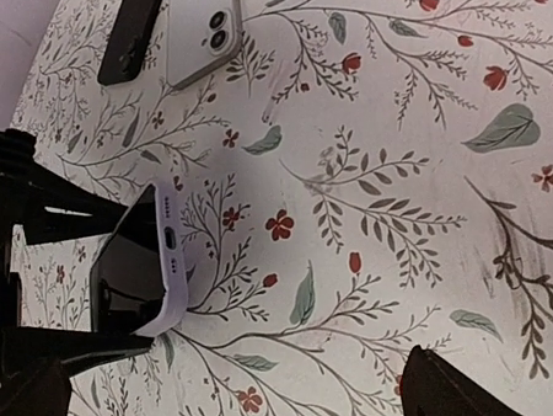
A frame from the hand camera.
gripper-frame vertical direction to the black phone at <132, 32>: up
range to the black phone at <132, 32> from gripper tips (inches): 13.6
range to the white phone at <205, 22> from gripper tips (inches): 10.1
